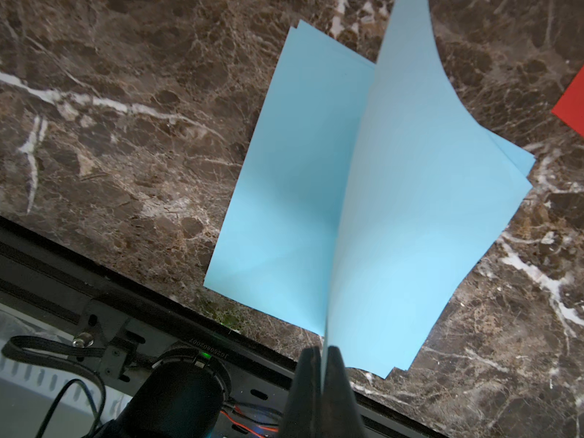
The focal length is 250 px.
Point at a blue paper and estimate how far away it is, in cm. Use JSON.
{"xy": [466, 177], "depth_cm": 17.8}
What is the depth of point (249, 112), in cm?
17.1
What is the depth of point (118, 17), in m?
0.159
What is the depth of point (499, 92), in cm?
16.8
